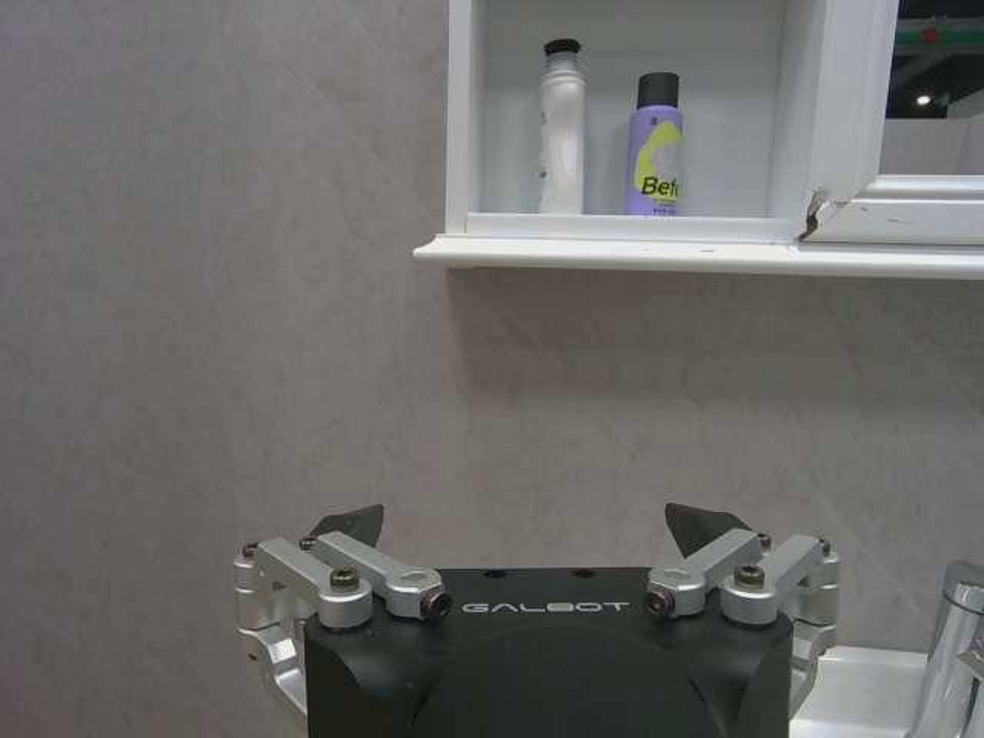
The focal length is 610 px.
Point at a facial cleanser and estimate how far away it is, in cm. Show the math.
Position in the image: (561, 126)
Opposite edges: (542, 126), (585, 127)
Size in pixels = √((585 − 542)² + (127 − 126)²) = 43 px
Real size ≈ 3.6 cm
Distance = focal length × real size ÷ size in pixels = 610 × 3.6 ÷ 43 = 51.1 cm
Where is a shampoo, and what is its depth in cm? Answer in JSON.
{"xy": [660, 142], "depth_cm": 49.6}
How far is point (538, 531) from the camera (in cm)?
62.1
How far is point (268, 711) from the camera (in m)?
0.70
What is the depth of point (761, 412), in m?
0.57
